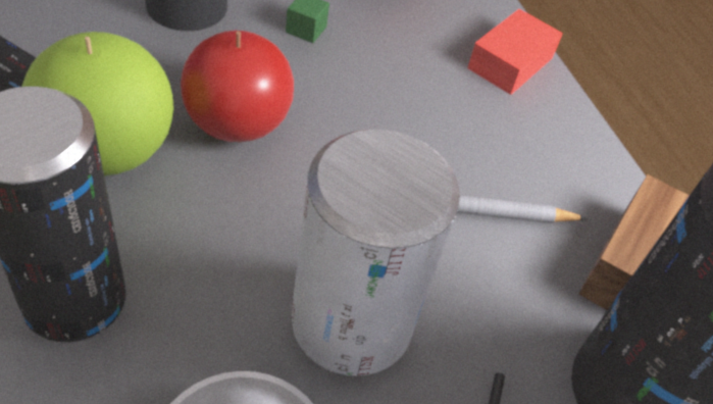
The block at (307,17) has a depth from the camera of 55.3 centimetres.
By my estimate, the pen at (515,210) is 47.8 centimetres from the camera.
The camera sees the can at (46,208) at a depth of 31.0 centimetres.
Relative to the camera, the point at (686,272) sits at a depth of 31.3 centimetres.
The segment joining the can at (46,208) and the block at (307,17) has a length of 29.1 centimetres.
Behind the point at (389,334), at a greater camera distance, sits the point at (203,60), by 8.4 centimetres.
The direct distance between the point at (611,254) and the point at (645,99) works out to 147.0 centimetres.
